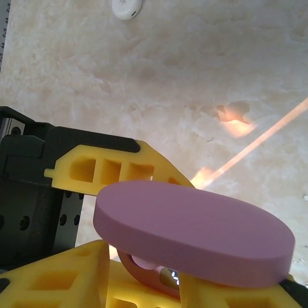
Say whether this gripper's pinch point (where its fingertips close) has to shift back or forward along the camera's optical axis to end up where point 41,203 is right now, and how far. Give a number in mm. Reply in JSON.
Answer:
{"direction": "forward", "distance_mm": 31}

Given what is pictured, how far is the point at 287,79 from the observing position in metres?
0.295

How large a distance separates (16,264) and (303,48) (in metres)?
0.336

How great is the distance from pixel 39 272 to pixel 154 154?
60 millimetres

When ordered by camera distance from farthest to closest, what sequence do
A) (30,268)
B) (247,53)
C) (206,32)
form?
(206,32)
(247,53)
(30,268)

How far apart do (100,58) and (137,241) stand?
1.334 ft

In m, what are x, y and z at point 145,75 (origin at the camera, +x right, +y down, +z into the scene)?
(-0.013, -0.118, 0.379)

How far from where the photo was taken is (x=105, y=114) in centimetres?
41.1

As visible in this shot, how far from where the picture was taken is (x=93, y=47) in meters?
0.426

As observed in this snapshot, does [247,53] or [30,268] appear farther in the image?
[247,53]

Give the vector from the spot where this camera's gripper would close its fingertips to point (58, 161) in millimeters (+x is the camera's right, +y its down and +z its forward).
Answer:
(-35, -33, 8)

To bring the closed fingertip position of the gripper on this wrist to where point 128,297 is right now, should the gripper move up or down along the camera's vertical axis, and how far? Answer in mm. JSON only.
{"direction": "down", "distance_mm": 18}

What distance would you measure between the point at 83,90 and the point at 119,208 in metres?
0.400

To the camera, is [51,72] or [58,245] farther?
[51,72]

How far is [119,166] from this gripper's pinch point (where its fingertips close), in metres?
0.036

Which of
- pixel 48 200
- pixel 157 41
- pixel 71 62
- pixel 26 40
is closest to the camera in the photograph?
pixel 48 200

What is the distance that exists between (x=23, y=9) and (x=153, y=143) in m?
0.422

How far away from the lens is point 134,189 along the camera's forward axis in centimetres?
8.3

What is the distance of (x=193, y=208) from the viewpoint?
0.075 m

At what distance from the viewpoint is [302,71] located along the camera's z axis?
28.8 centimetres

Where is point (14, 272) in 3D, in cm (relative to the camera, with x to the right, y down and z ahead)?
(-3.7, 3.2, 6.5)

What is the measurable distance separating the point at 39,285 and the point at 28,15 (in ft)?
1.949

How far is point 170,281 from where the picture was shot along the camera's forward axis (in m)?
0.100

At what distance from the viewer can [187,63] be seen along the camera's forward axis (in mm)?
349

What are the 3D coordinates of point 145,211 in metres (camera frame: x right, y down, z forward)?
(-0.003, 0.016, 0.071)

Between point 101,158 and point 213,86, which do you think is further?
point 213,86

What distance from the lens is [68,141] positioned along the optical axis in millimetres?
102
